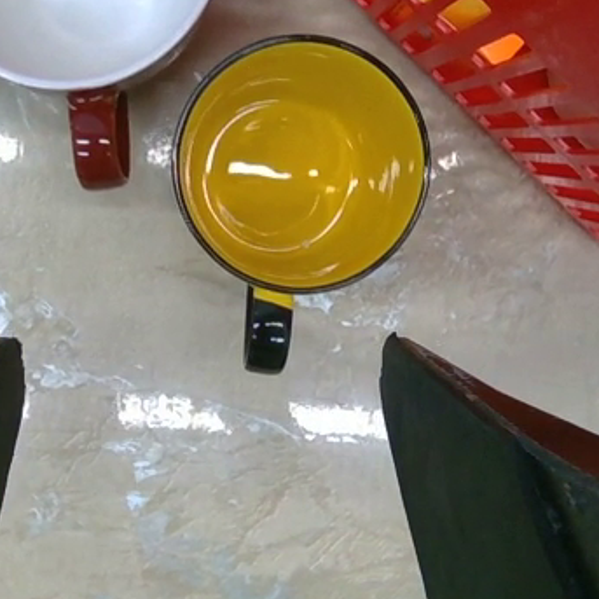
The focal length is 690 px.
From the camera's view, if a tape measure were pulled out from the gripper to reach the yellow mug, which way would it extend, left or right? Right.
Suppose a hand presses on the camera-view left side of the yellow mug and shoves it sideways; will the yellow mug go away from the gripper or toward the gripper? Away from the gripper.
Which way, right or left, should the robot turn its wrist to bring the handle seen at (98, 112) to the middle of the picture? Left.
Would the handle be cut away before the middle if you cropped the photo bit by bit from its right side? No.
